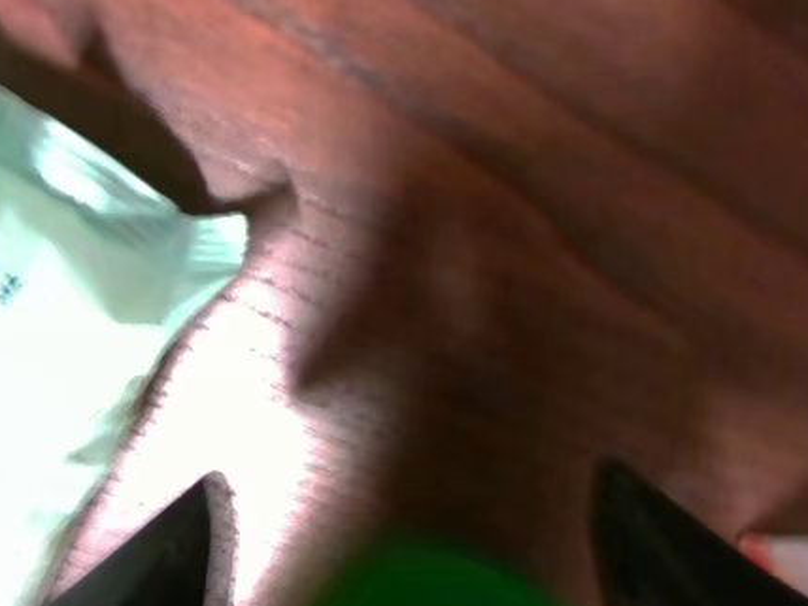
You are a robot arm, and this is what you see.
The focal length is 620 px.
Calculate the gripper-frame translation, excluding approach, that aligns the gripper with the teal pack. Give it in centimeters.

left 5.2 cm / up 3.9 cm

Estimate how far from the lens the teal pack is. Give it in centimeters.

8.1 cm

